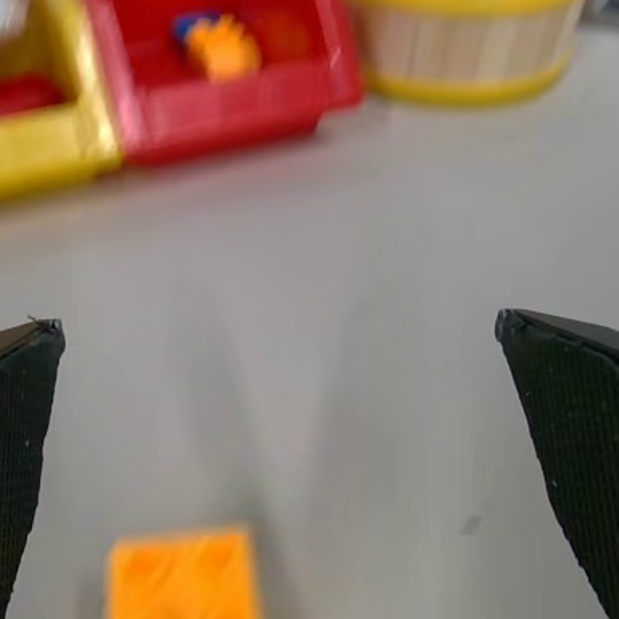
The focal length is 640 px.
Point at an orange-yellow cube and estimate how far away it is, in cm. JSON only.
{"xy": [182, 610], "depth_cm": 13.4}
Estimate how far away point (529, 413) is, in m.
0.096
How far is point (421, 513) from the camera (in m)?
0.176
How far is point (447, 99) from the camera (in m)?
0.343
